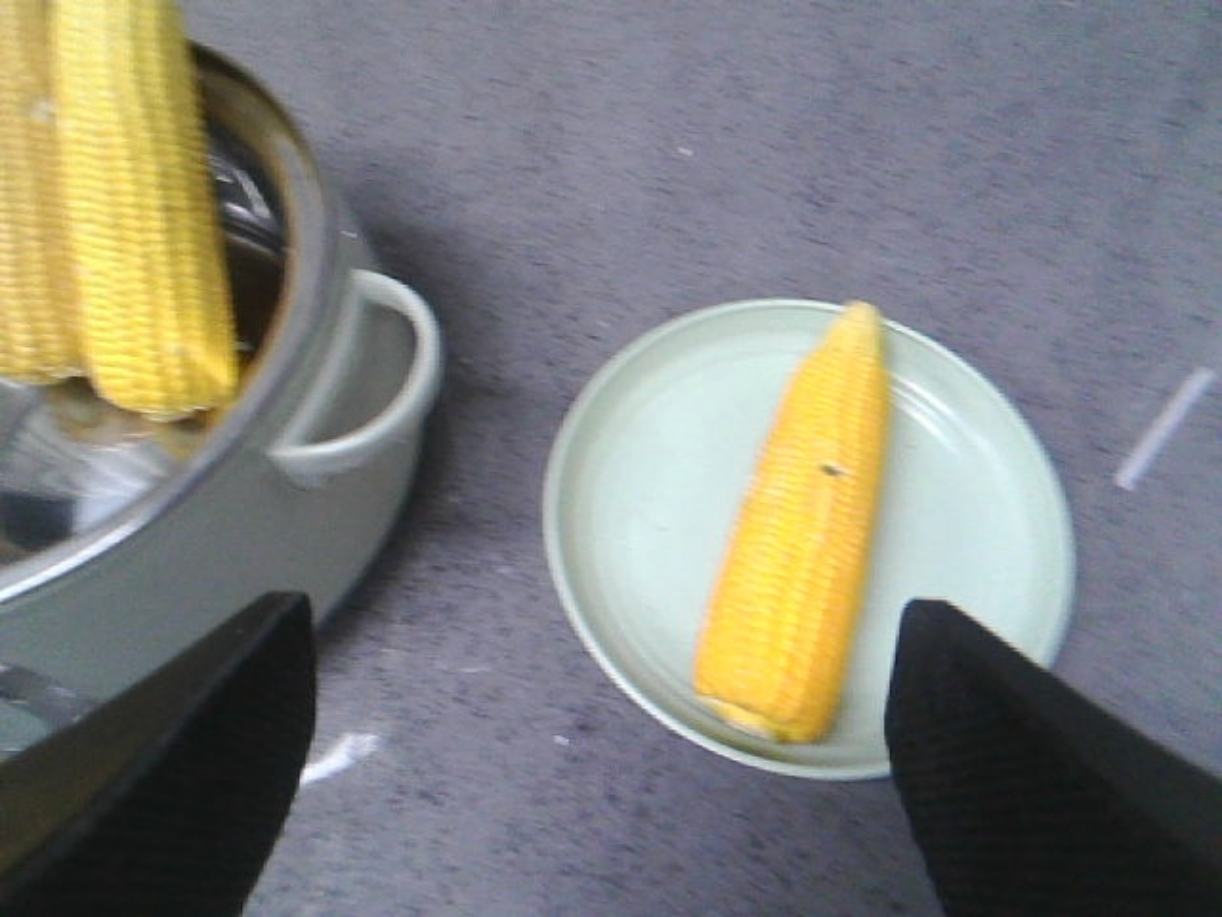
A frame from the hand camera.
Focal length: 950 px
Q1. How wide is the corn at 774,648 from the gripper's point of view? In cm, please. Number only.
A1. 4.6

Q2. Give me the depth of the light green plate at 659,440. In cm, please. Number only.
A2. 39.9

Q3. Estimate depth: the corn at 774,648. In cm, please. Number only.
A3. 31.8

